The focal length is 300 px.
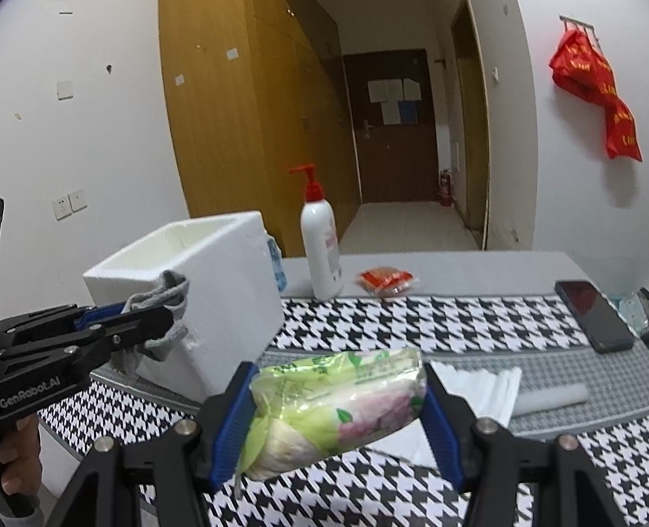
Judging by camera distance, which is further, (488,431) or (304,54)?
(304,54)

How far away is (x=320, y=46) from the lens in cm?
232.5

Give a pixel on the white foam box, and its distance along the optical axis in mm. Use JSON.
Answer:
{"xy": [217, 309], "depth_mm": 285}

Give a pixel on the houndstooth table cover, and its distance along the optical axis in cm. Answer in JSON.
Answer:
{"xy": [433, 319], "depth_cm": 36.9}

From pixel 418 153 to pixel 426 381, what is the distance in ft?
12.734

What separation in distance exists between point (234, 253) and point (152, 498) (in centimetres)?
26.8

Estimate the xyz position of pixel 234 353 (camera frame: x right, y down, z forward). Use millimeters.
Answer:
(-99, 97, 306)

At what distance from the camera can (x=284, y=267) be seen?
23.39 inches

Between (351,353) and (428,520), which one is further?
(428,520)

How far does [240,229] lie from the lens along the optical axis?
319mm

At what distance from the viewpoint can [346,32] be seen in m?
3.010

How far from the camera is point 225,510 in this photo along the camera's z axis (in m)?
0.173

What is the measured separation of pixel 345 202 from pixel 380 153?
108.0cm

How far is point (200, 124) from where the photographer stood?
1420mm

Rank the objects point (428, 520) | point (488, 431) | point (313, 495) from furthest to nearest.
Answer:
point (313, 495) > point (428, 520) > point (488, 431)

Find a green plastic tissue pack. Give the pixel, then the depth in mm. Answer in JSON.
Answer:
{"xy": [335, 412], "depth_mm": 95}

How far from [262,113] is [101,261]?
104.8 cm

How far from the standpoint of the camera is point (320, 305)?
0.449 metres

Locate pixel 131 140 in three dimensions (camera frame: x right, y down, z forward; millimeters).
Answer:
(-982, -650, 1210)

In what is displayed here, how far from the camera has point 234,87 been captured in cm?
129.1
